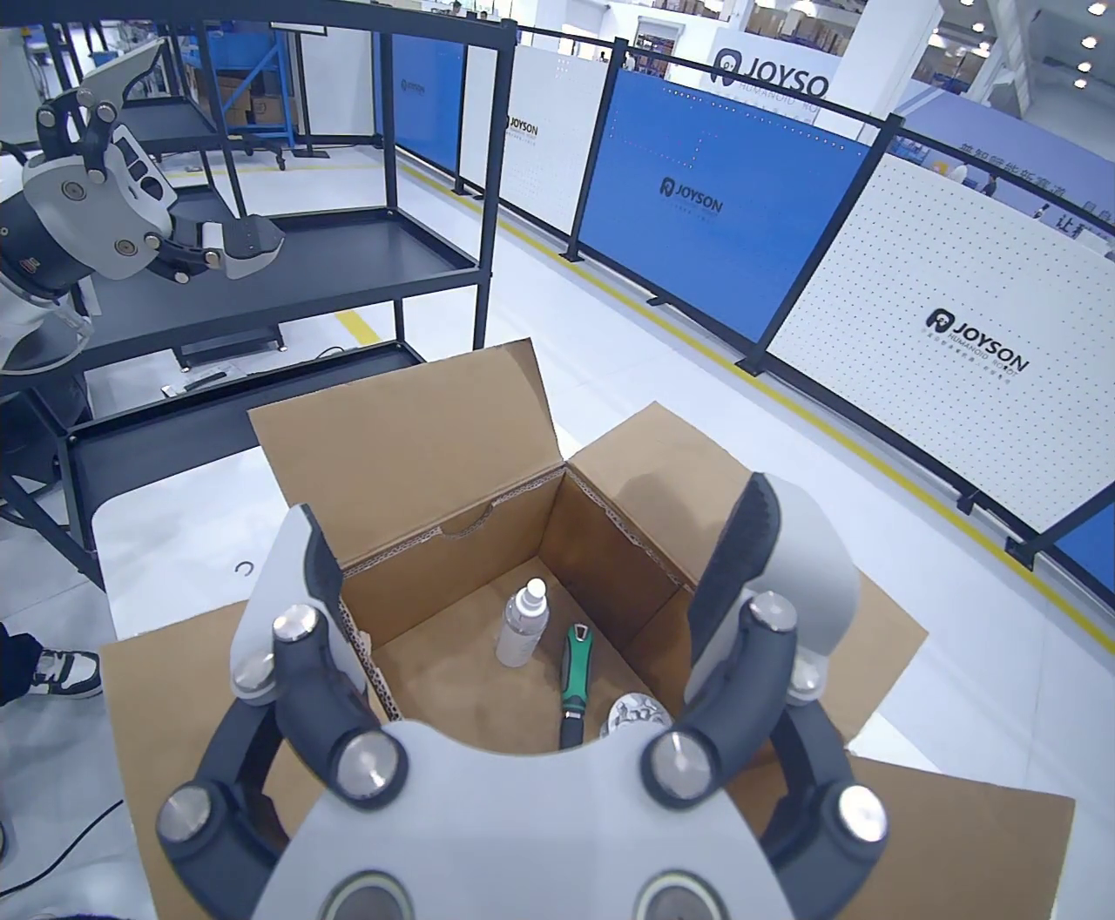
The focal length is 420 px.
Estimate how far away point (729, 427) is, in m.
1.82
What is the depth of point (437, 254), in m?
0.78
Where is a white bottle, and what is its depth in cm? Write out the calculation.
Position in the image: (523, 623)
Edge pixels: (502, 617), (545, 628)
Size in pixels = sqrt((545 - 502)^2 + (628 - 617)^2) = 44 px
Physical size: about 3.7 cm
Distance = focal length * physical size / size in pixels = 420 * 3.7 / 44 = 35.3 cm
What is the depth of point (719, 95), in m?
1.85
